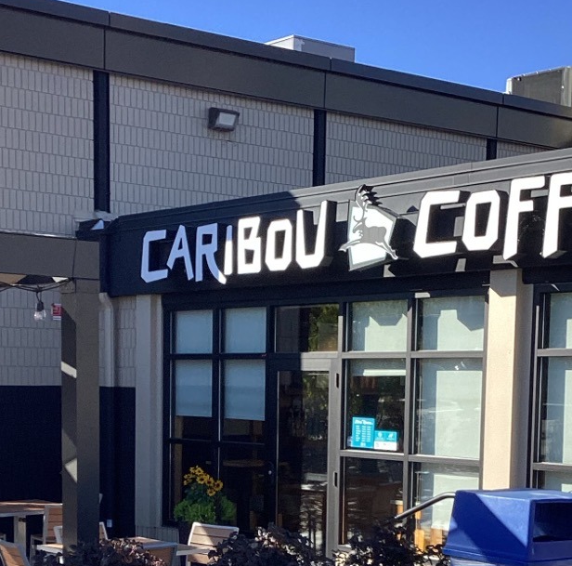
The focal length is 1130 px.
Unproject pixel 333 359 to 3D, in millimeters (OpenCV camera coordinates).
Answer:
(486, 779, 11612)

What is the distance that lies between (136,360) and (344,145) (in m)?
5.40

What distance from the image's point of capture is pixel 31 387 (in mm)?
14112

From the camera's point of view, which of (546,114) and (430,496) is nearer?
(430,496)

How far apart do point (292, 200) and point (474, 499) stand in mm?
5089

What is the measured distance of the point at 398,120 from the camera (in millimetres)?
17827

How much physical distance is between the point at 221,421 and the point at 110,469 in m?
2.12

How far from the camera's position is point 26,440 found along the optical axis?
45.8 ft

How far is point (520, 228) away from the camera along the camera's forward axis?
9605 mm

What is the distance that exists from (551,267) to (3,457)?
23.9ft

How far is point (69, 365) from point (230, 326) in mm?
4089

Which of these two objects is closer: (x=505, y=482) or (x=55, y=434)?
(x=505, y=482)

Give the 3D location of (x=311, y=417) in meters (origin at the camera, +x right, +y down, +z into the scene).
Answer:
(0.27, 1.42, 11.95)

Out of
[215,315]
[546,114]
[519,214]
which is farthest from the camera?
[546,114]

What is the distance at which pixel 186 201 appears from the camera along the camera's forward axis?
15652 millimetres

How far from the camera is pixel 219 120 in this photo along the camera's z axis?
51.5ft

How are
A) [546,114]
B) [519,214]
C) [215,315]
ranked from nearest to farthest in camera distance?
1. [519,214]
2. [215,315]
3. [546,114]

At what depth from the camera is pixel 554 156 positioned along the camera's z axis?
381 inches

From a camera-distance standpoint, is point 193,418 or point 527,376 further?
point 193,418

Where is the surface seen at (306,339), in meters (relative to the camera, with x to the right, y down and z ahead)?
(0.22, 0.60, 12.02)

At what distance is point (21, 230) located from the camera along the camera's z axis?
13875mm

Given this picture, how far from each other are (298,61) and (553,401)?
8.11 m

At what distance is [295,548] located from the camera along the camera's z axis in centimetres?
765
